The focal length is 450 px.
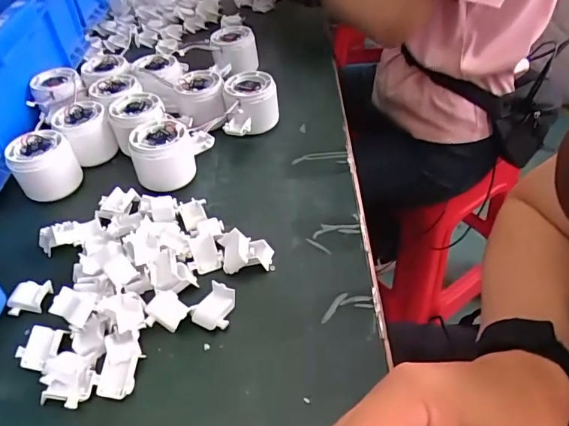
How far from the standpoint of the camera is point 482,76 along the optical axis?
2.273 feet

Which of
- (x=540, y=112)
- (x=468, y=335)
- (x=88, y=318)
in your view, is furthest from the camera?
(x=540, y=112)

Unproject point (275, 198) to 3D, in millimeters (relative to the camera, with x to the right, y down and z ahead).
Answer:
(-8, -14, 435)

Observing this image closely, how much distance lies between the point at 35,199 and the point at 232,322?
253 mm

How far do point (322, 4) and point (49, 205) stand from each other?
492 mm

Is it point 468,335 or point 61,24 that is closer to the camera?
point 468,335

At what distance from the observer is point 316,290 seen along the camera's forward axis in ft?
1.173

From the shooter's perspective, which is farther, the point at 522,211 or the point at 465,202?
the point at 465,202

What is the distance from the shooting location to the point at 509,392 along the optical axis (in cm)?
20.5

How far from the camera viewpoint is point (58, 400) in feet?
0.990

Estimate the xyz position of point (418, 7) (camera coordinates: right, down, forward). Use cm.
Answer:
(17.9, -27.5, 60.5)

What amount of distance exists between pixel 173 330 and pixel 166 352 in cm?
1.6

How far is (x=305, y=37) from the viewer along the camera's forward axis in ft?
2.518

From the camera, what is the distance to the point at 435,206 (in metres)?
0.854

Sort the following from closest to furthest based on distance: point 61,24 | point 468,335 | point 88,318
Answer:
point 88,318, point 468,335, point 61,24

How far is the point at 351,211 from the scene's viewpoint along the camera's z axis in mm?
413

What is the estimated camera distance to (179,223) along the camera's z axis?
0.408 m

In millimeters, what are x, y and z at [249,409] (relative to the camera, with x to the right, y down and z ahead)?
(-23, 128, 293)

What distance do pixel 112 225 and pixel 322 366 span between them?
0.743ft

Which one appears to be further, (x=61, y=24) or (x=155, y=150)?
(x=61, y=24)

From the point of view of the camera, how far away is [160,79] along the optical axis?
1.722 feet

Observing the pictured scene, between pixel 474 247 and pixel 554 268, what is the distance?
38.07 inches

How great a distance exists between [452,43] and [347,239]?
0.470m
